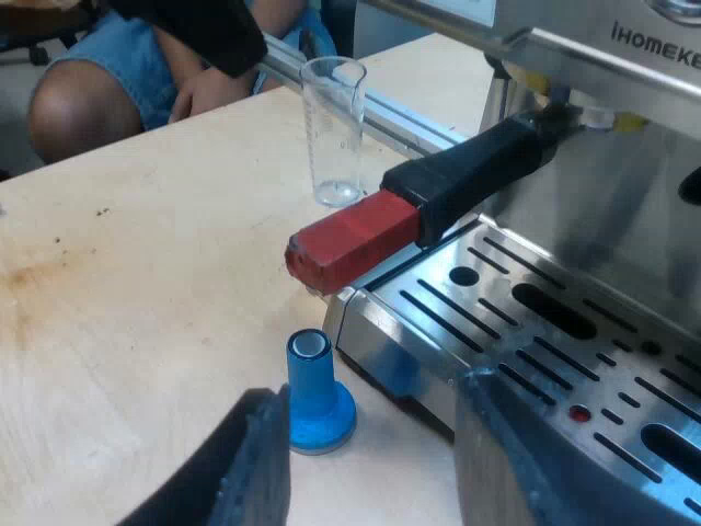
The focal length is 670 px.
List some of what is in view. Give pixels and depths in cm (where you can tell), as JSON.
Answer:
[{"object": "worktop", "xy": [131, 285], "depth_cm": 50.4}, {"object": "measuring glass", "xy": [335, 132]}, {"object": "handle", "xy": [438, 197], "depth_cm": 24.5}, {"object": "tamper", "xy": [314, 399], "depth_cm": 37.8}, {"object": "machine", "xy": [613, 67], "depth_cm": 23.3}]

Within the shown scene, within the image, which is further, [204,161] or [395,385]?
[204,161]

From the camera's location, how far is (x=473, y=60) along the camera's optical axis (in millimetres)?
810

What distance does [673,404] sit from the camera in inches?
13.97

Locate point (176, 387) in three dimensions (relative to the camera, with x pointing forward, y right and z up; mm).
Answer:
(431, -118, -72)

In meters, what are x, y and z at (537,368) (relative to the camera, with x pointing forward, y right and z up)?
(0.374, 0.098, -0.052)

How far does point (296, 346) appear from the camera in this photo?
0.363m

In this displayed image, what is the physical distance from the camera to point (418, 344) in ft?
1.262

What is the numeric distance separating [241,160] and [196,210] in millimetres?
87

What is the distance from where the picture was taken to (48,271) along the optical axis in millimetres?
515

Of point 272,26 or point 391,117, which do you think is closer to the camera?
point 391,117

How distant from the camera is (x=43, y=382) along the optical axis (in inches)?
17.03

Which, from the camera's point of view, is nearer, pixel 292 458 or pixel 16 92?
pixel 292 458

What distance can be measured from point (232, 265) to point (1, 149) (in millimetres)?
1671

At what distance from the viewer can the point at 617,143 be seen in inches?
14.70

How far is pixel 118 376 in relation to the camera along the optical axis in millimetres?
437

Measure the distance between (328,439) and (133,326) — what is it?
175 mm
